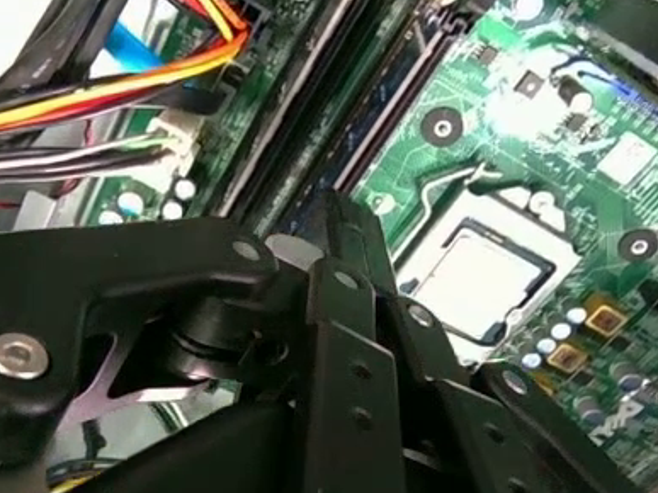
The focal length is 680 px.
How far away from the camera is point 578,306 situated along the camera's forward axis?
0.732 ft

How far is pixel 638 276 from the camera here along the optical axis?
22.2cm

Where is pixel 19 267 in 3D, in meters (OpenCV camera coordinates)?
(-0.040, 0.003, 0.085)

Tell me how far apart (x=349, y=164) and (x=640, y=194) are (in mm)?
89

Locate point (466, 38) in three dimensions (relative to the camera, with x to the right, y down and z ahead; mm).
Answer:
(37, -56, 187)

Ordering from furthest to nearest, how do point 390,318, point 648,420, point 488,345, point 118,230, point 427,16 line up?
point 648,420
point 488,345
point 427,16
point 390,318
point 118,230

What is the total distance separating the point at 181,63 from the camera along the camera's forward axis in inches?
5.97

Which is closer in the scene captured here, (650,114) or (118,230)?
(118,230)

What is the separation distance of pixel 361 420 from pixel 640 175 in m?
0.154

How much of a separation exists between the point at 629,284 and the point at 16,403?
0.670 feet

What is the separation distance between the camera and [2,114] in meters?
0.144

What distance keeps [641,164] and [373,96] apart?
8.3 centimetres

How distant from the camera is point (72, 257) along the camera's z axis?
92 millimetres

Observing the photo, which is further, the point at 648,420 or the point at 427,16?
the point at 648,420

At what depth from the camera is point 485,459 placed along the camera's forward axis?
8.8 centimetres

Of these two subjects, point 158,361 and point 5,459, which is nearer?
point 5,459

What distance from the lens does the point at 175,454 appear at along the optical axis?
0.074 meters

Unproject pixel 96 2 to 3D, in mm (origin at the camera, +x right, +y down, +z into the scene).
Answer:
(-47, -49, 134)

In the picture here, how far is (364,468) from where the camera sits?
0.249 ft

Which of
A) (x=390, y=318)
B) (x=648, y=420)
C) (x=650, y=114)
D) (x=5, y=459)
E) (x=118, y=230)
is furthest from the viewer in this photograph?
(x=648, y=420)

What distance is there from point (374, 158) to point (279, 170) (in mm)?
28

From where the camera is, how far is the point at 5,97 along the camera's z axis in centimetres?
14.4

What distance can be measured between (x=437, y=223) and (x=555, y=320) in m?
0.055
